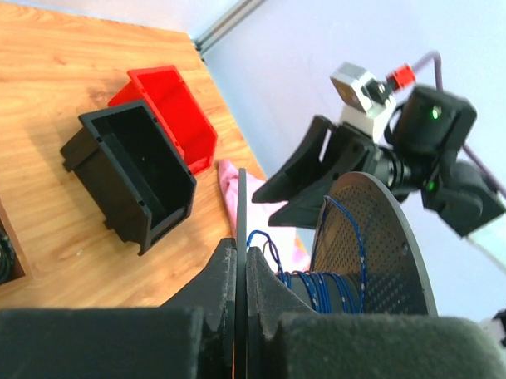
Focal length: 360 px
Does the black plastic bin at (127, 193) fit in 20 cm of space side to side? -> Yes
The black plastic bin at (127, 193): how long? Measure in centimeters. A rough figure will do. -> Roughly 19 cm
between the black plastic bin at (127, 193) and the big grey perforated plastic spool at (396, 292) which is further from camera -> The black plastic bin
